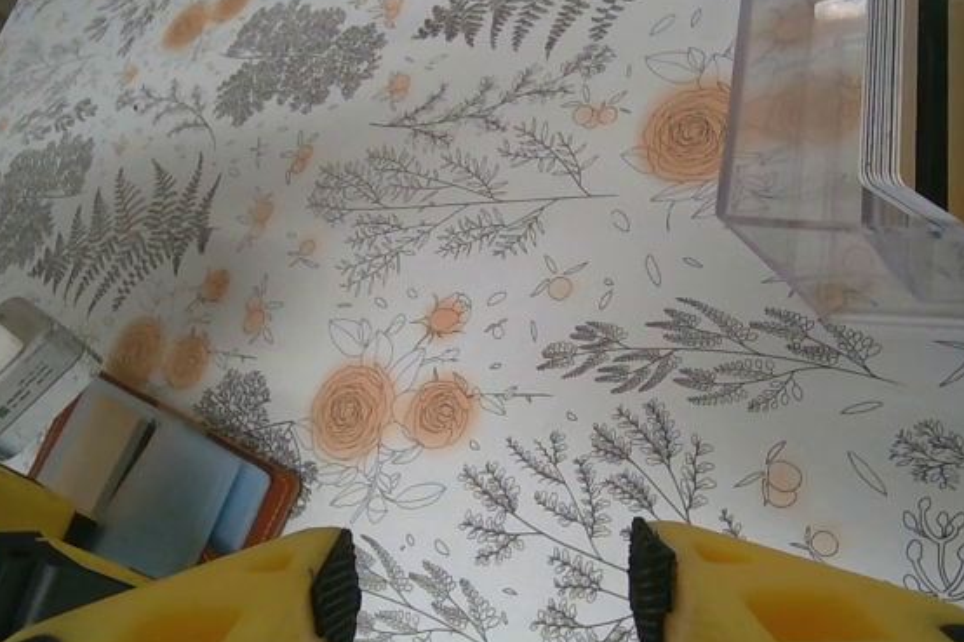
In gripper-forward terms, how far away is the card holder at <167, 491> from the tips?
=> ~15.6 cm
how much left or right till im lined up with the card holder at <167, 491>
=> left: 13.4 cm
